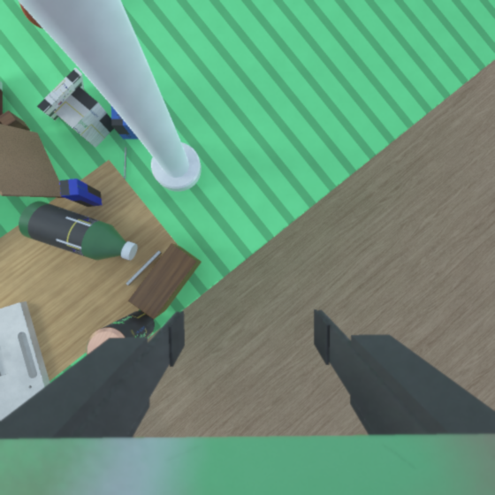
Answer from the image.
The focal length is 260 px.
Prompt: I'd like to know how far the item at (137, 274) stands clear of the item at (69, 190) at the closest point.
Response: 0.134 meters.

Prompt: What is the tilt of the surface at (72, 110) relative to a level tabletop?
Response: 0°.

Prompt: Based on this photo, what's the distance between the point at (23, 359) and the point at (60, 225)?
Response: 0.245 meters.

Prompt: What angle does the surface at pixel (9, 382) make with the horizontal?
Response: 0°.

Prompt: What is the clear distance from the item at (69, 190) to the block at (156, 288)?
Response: 0.163 meters.

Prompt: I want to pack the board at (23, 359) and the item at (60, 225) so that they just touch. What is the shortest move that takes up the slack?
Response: 0.114 meters.

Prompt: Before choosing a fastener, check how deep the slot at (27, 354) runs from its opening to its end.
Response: 0.009 meters.

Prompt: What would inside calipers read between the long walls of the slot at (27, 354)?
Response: 0.014 meters.

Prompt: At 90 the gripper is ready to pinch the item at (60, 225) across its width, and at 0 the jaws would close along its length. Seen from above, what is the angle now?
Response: 19°.

